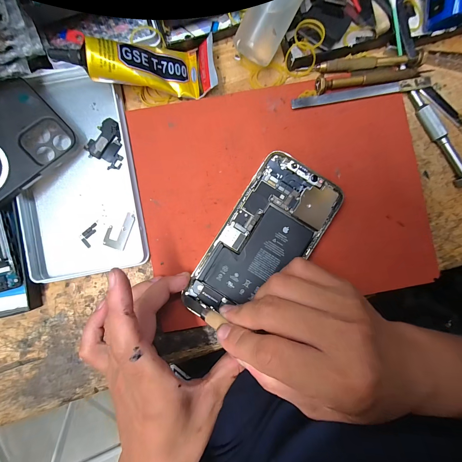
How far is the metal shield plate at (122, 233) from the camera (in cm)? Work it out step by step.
Edge pixels: (128, 212), (114, 249)
Physical size ≈ 3.6 cm
Size in the image = √((128 − 114)² + (249 − 212)²) = 40 px
Focal length ≈ 240 px
Distance from the camera = focal length × physical size ÷ size in the image = 240 × 3.6 ÷ 40 = 21.6 cm
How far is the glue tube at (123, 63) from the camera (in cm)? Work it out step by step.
Edge pixels: (49, 55), (212, 52)
Physical size ≈ 13.4 cm
Size in the image = √((212 − 49)² + (55 − 52)²) = 163 px
Distance from the camera = focal length × physical size ÷ size in the image = 240 × 13.4 ÷ 163 = 19.7 cm
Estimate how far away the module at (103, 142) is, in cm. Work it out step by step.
Edge pixels: (109, 117), (109, 169)
Physical size ≈ 4.7 cm
Size in the image = 169 − 117 = 52 px
Distance from the camera = focal length × physical size ÷ size in the image = 240 × 4.7 ÷ 52 = 21.7 cm
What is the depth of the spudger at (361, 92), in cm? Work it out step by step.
Edge pixels: (291, 105), (430, 81)
Physical size ≈ 12.9 cm
Size in the image = √((430 − 291)² + (105 − 81)²) = 141 px
Distance from the camera = focal length × physical size ÷ size in the image = 240 × 12.9 ÷ 141 = 22.0 cm
